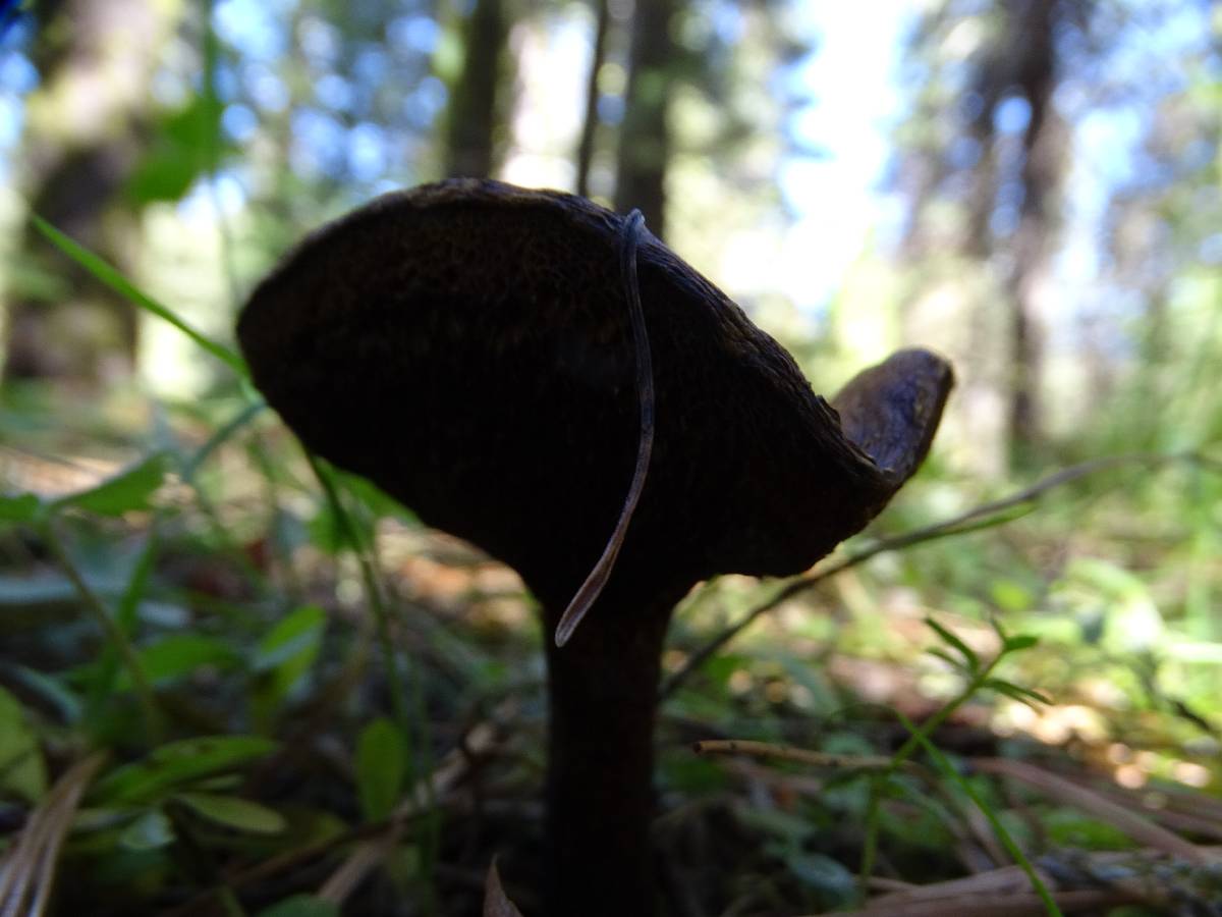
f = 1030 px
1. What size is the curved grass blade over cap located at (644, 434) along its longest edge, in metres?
0.036 metres end to end.
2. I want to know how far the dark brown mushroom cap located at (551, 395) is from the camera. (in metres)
0.097 metres, roughly.
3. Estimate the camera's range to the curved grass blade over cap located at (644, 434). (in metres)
0.086 metres from the camera.
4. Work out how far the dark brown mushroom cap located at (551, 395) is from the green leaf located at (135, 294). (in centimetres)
About 6.0 centimetres.
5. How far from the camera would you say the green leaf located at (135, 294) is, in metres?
Somewhere near 0.124 metres.
